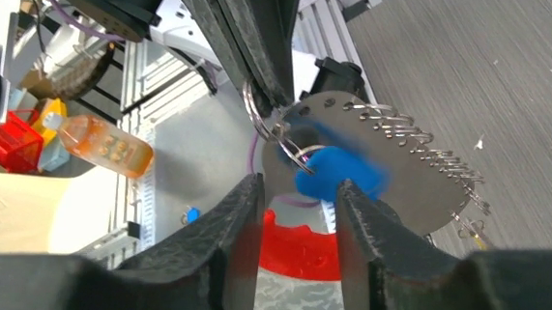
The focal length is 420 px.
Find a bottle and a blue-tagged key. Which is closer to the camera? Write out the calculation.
Bottle: at (93, 140), depth ≈ 74.6 cm
Blue-tagged key: at (337, 166), depth ≈ 14.8 cm
Compare the depths: 14.8 < 74.6
Closer to the camera: blue-tagged key
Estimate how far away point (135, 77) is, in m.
1.042
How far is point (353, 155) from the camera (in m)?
0.149
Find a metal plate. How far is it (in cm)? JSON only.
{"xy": [415, 197], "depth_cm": 16.0}
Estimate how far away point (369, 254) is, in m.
0.086
